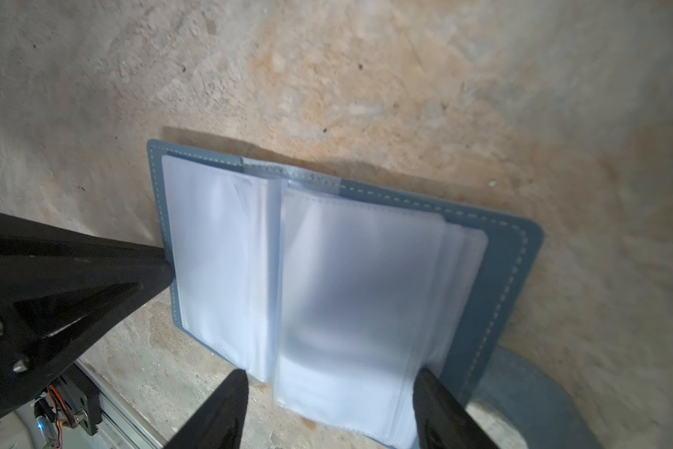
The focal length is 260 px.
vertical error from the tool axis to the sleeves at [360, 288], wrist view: Up by 3cm.
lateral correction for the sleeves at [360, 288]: Right.
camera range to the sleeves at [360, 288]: 9cm.
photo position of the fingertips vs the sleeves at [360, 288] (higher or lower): Lower.
